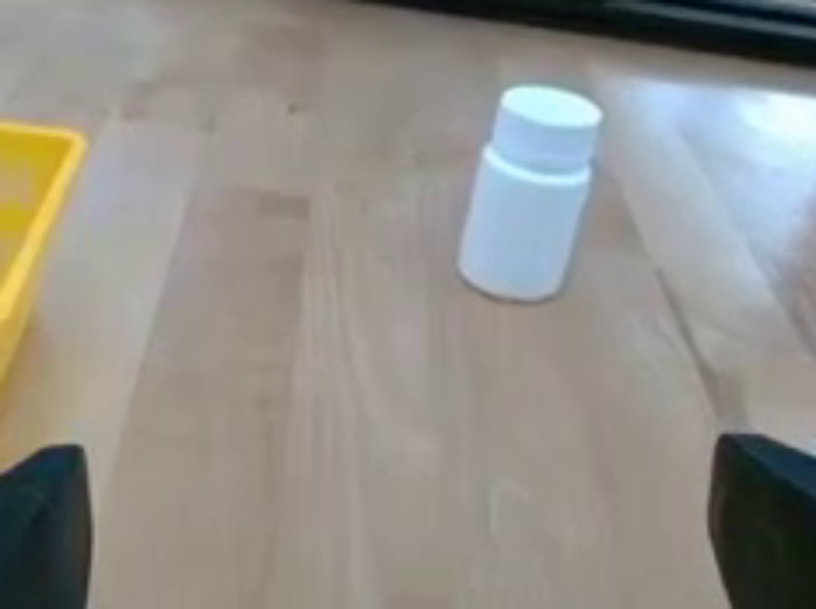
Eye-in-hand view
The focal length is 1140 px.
In this picture, how far from the camera is the white bottle @ (534, 180)? (Unit: millimeters) 393 mm
how wide would u say the white bottle @ (534, 180) is
(Unit: millimeters) 38 mm
Tell me how long the white bottle @ (534, 180) is, end to end. (Unit: millimeters) 77 mm
